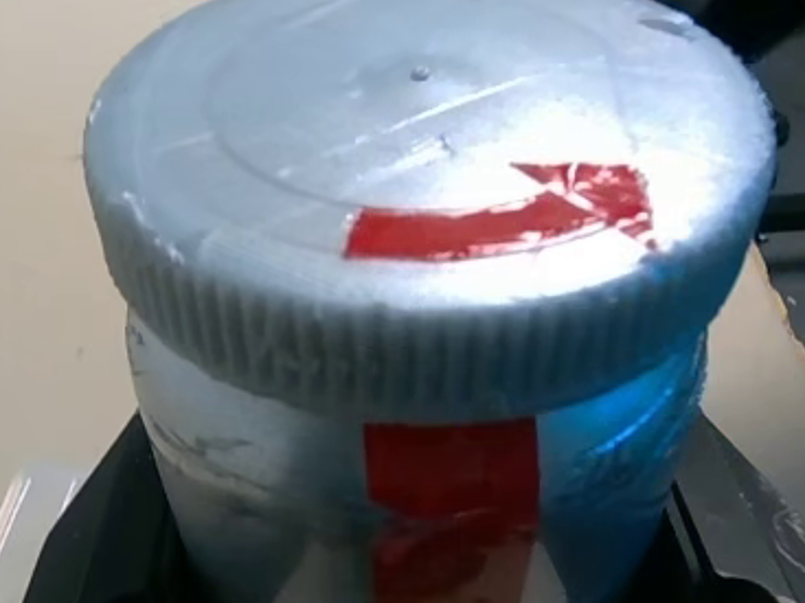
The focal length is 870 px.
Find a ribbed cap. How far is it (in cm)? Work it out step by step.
Pixel: (398, 189)
Endpoints: (91, 189), (766, 189)
Apparent size = 766 - 91 = 675 px
Actual size: about 5.0 cm
Depth = focal length * actual size / apparent size = 870 * 5.0 / 675 = 6.4 cm
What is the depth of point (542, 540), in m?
0.072
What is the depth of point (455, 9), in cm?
8.1
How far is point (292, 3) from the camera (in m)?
0.082
